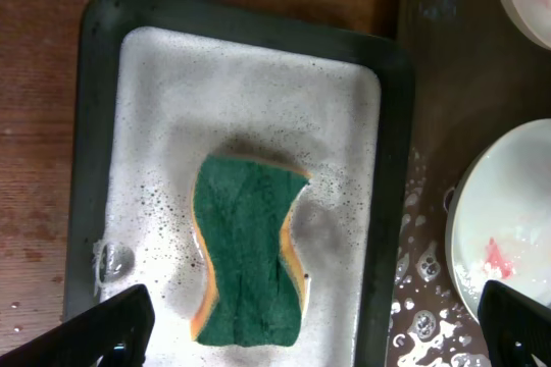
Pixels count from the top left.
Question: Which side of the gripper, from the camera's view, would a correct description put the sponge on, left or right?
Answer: Left.

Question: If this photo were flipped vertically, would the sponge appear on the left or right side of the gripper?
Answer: Left.

